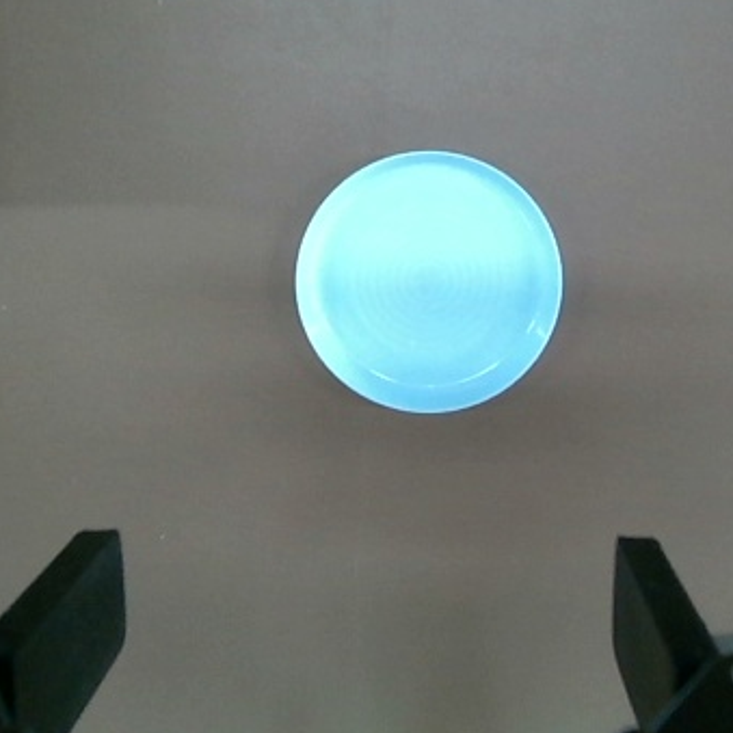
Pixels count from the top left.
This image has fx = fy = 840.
Quick one: is the pale blue plate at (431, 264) leftward of the tool tip? no
Does the TCP fall short of the pale blue plate after 60 centimetres along its heading? no
